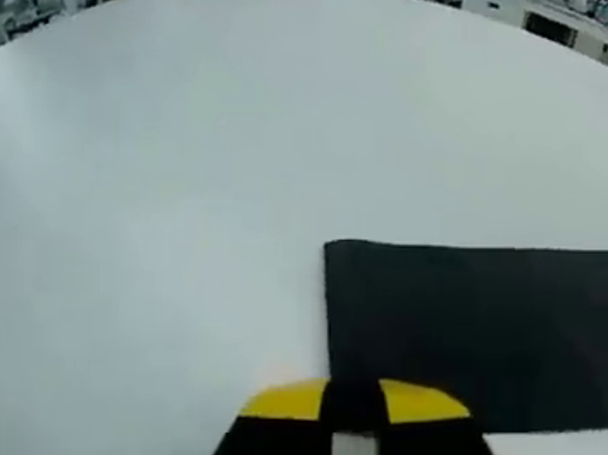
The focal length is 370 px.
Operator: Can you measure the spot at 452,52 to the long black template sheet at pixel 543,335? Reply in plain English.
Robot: Just about 47.2 cm.
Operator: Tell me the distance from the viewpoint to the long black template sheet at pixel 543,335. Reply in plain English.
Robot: Estimated at 13.9 cm.
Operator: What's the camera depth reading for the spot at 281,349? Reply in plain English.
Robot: Around 14.8 cm.
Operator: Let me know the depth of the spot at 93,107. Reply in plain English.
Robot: Roughly 34.5 cm.
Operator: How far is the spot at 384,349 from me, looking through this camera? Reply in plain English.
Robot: Approximately 14.1 cm.
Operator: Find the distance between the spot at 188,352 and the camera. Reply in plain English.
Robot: It's 14.6 cm away.
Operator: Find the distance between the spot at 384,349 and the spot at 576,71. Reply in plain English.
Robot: Roughly 71.3 cm in a straight line.
